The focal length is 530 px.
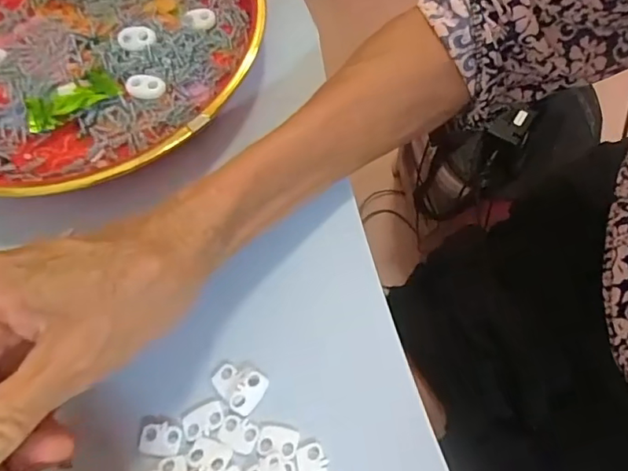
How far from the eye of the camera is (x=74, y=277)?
0.734 feet

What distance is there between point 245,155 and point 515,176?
540 millimetres

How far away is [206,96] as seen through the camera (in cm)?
33.9

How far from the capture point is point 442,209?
0.79 meters

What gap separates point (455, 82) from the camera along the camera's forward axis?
0.29m

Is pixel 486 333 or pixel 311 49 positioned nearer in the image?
pixel 311 49

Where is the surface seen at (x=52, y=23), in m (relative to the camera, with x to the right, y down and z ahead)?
(-0.173, -0.146, 0.380)

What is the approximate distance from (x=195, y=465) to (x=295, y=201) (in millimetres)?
123

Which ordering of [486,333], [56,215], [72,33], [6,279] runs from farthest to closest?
[486,333]
[72,33]
[56,215]
[6,279]

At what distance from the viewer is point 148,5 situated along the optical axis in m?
0.37

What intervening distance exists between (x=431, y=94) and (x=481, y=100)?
37 mm

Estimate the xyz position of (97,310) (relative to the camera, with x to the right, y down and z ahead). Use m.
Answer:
(-0.076, 0.025, 0.220)

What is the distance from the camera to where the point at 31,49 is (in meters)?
0.37

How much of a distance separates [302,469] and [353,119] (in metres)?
0.17

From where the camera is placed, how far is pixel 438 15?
0.907 ft

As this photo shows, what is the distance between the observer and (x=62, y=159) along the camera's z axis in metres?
0.34

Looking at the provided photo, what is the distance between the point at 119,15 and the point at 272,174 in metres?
0.20

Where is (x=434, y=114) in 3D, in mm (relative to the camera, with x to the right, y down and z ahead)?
(71, -72, 295)

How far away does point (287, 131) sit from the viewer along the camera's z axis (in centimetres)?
26.3

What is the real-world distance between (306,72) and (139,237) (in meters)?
0.16

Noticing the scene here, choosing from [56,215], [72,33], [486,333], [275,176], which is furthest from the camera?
[486,333]

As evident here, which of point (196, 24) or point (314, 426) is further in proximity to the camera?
point (196, 24)
